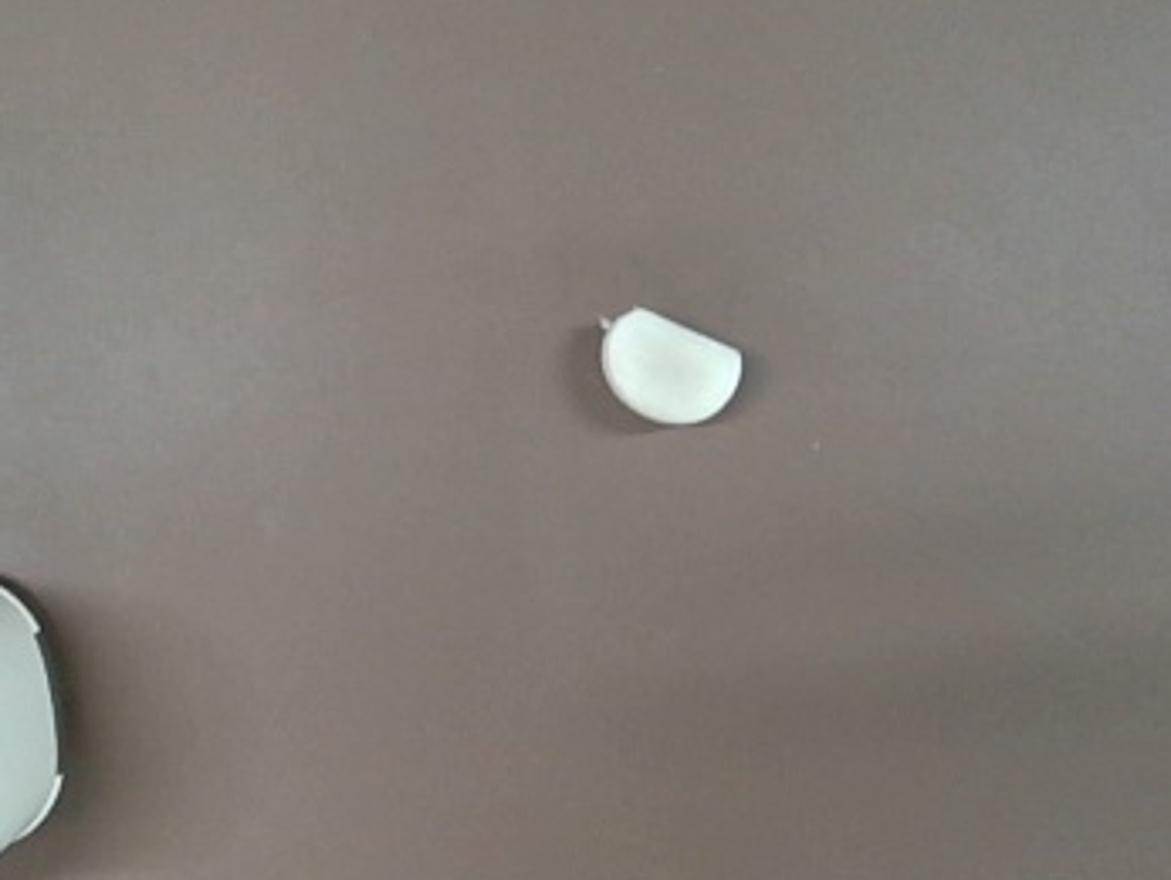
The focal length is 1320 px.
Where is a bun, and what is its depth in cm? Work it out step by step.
Pixel: (671, 370)
Edges: (602, 344), (731, 402)
Span in the image = sqrt((731 - 602)^2 + (402 - 344)^2) = 141 px
Physical span ≈ 6.5 cm
Distance = focal length * physical span / span in the image = 1320 * 6.5 / 141 = 60.9 cm
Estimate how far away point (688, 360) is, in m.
0.596
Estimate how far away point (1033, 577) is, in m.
0.620
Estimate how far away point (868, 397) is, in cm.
61.6
